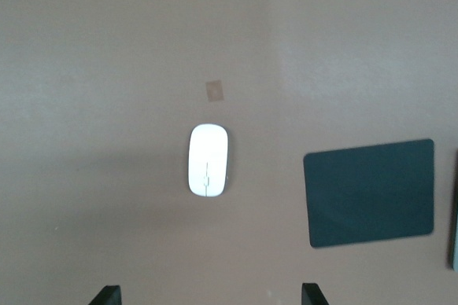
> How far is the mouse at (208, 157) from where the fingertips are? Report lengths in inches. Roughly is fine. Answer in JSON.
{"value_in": 12}
